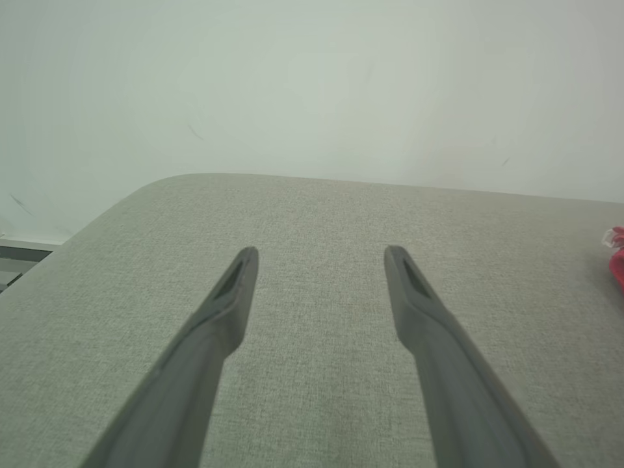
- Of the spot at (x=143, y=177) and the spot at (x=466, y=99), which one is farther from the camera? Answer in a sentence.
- Of the spot at (x=466, y=99) and the spot at (x=143, y=177), the one farther from the camera is the spot at (x=143, y=177).
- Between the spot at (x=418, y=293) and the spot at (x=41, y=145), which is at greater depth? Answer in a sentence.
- Of the spot at (x=418, y=293) and the spot at (x=41, y=145), the one farther from the camera is the spot at (x=41, y=145).
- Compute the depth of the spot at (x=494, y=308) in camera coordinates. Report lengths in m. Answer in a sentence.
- Looking through the camera, the spot at (x=494, y=308) is about 0.230 m away.
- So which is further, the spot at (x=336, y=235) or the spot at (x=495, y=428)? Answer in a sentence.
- When the spot at (x=336, y=235) and the spot at (x=495, y=428) are compared by camera distance, the farther is the spot at (x=336, y=235).
